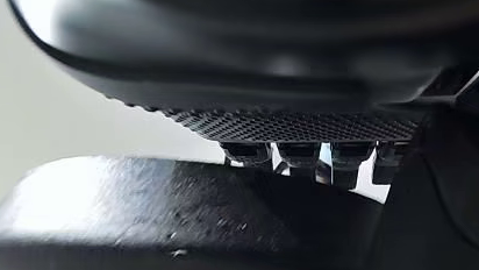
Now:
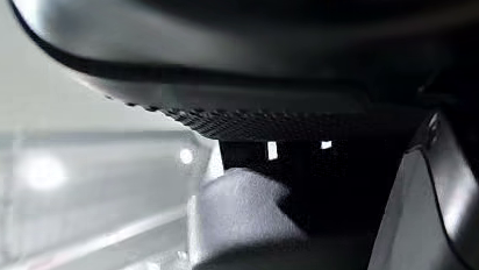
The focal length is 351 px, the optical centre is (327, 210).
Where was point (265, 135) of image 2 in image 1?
on the gripper
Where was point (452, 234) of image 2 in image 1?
on the gripper
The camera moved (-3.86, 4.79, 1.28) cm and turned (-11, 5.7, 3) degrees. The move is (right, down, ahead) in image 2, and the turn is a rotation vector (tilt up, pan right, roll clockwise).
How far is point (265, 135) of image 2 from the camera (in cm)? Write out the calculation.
In image 1: it moves with the camera, so can't triangulate
Depth by eye ~ 8.9 cm
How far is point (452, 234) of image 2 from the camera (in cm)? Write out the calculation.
In image 1: it moves with the camera, so can't triangulate
Depth by eye ~ 5.4 cm
